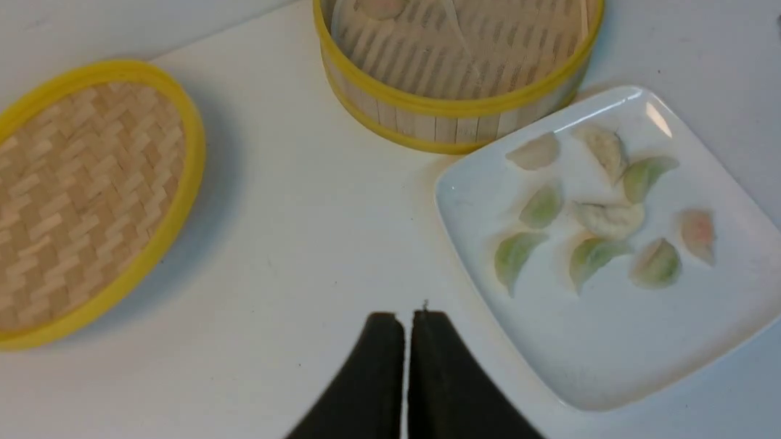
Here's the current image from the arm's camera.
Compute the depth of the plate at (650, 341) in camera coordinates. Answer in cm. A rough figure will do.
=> Roughly 49 centimetres from the viewpoint.
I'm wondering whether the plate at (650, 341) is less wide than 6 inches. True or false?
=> false
